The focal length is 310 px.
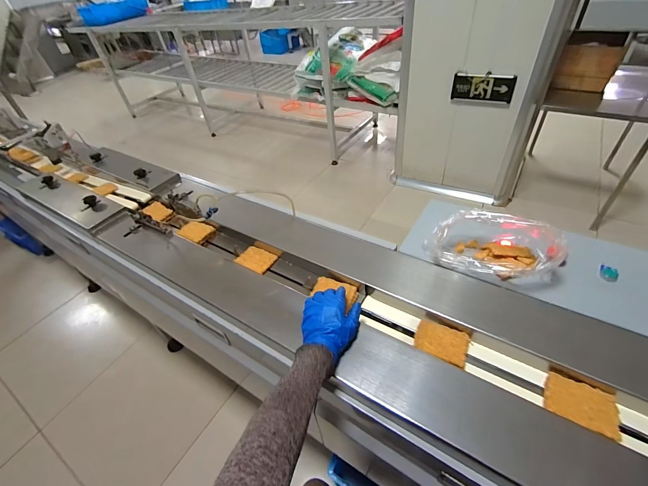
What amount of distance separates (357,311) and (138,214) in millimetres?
703

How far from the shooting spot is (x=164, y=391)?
131.7cm

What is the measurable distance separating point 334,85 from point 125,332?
2.016 metres

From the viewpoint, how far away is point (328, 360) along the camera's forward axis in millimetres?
506

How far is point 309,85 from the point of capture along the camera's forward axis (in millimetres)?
2322

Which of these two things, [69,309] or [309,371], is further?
[69,309]

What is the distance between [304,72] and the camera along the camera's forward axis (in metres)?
2.286

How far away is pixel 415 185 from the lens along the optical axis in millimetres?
2325

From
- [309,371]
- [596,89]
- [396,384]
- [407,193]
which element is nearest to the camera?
[309,371]

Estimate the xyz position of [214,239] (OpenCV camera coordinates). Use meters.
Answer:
(-0.312, -0.009, 0.895)

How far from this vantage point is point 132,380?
140.0 centimetres

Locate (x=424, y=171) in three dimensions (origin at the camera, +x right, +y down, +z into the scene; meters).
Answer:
(0.716, -0.509, 2.239)

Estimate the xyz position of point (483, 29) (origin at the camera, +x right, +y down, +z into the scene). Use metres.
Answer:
(0.790, -1.058, 1.553)

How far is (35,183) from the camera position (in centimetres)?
113.0

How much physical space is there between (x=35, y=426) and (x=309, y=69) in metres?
2.473

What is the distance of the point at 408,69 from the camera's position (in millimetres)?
1864

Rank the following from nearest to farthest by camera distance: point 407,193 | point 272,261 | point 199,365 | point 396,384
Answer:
point 396,384 → point 272,261 → point 199,365 → point 407,193

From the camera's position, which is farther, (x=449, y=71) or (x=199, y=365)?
(x=449, y=71)

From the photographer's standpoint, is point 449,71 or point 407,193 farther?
point 407,193

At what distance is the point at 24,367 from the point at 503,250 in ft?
6.955

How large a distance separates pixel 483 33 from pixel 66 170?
2.013m

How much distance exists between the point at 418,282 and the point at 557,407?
0.322 metres

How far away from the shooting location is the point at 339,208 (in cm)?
202.3
